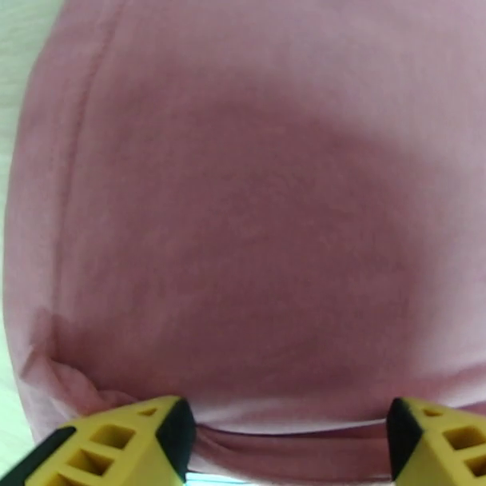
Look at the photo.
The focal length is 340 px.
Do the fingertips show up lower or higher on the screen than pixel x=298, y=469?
The fingertips are higher in the camera image.
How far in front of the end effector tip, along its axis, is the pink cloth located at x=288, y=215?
14 millimeters along the approach axis.
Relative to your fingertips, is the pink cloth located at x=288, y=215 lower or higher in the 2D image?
In the 2D image, the pink cloth located at x=288, y=215 appears higher than the fingertips.
